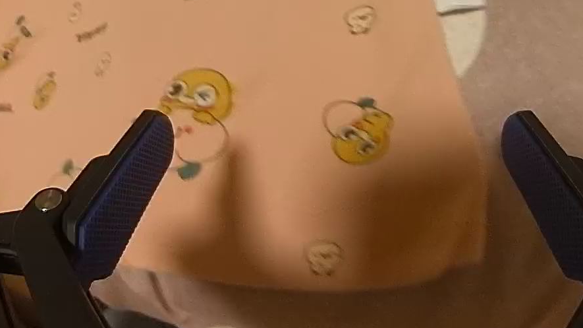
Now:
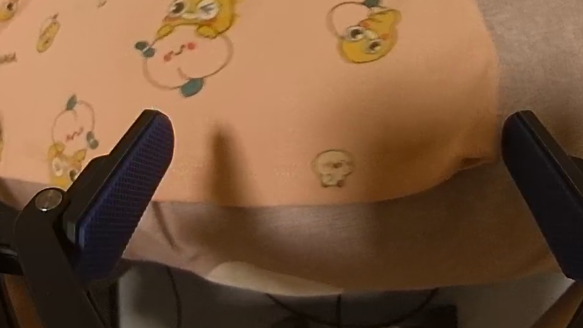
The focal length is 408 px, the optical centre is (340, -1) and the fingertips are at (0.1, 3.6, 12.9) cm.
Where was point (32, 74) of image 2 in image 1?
[28, 130]
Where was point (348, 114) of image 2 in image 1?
[339, 206]
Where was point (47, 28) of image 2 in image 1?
[44, 85]
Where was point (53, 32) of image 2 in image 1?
[49, 90]
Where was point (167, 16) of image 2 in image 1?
[165, 96]
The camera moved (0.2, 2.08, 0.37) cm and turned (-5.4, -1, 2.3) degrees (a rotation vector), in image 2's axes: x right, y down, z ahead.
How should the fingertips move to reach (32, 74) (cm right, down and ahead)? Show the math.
Same point in image 1: (28, 130)
Lens distortion: too large to triangulate
Depth by eye ≈ 17.2 cm
Right of the camera ≈ -16.7 cm
Down from the camera ≈ 4.1 cm
Offset = (right, down, depth) - fingertips = (-16.7, 4.1, 17.2) - (0.1, 3.6, 12.9) = (-16.8, 0.5, 4.3) cm
Between the fingers? no
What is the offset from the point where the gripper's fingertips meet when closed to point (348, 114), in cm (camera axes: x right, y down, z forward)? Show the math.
Same point in image 1: (339, 206)
Lens distortion: too large to triangulate
Depth by eye ≈ 12.2 cm
Right of the camera = (x - centre x) * depth / focal length = (348 - 340) * 12.2 / 408 = 0.2 cm
Down from the camera = (y - centre y) * depth / focal length = (114 - (-1)) * 12.2 / 408 = 3.4 cm
Offset = (right, down, depth) - fingertips = (0.2, 3.4, 12.2) - (0.1, 3.6, 12.9) = (0.1, -0.2, -0.7) cm
Between the fingers? yes
